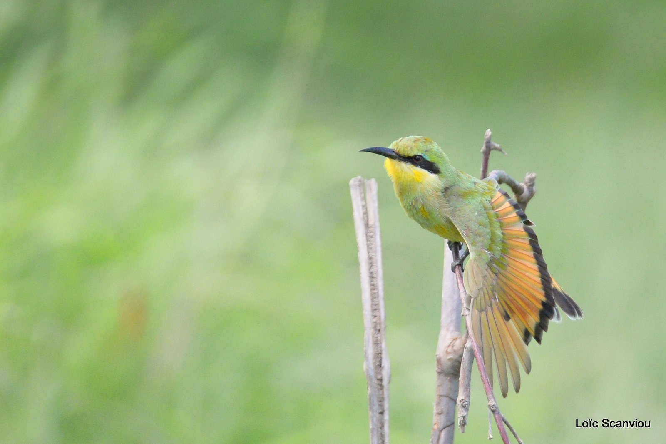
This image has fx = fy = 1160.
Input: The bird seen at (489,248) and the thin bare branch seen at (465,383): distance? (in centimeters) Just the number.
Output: 15.1
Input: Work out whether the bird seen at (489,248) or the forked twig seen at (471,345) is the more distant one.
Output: bird
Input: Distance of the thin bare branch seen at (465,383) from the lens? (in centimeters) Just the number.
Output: 61.3
